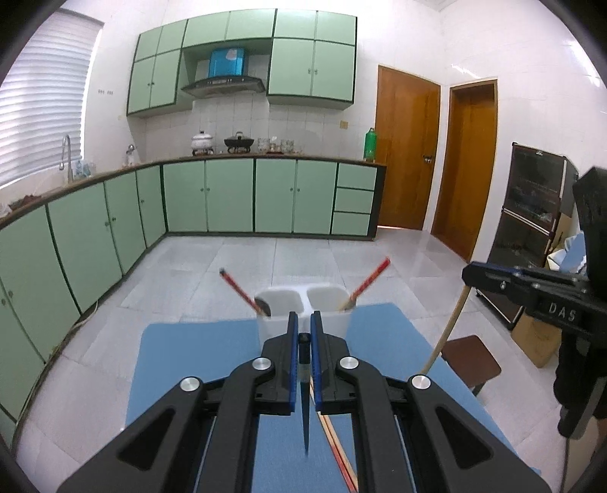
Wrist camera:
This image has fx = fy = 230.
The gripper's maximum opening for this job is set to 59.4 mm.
Please determine how far apart the blue mat located at <197, 363> and the spot at <252, 197> are.
=> 1.84 m
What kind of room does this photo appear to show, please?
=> It shows a kitchen with fitted cabinets along the walls.
Is distance camera to the spot at <268, 97> smaller than 0.7 m? (Y/N)
=> N
Which has the larger depth value, the blue mat located at <197, 363> or the spot at <202, 112>?
=> the spot at <202, 112>
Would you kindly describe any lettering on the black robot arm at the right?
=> The arm has the letters "DAS" printed on it in a light colour.
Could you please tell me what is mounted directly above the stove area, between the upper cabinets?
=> A dark range hood
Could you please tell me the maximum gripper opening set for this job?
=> The maximum gripper opening is set to 59.4 mm.
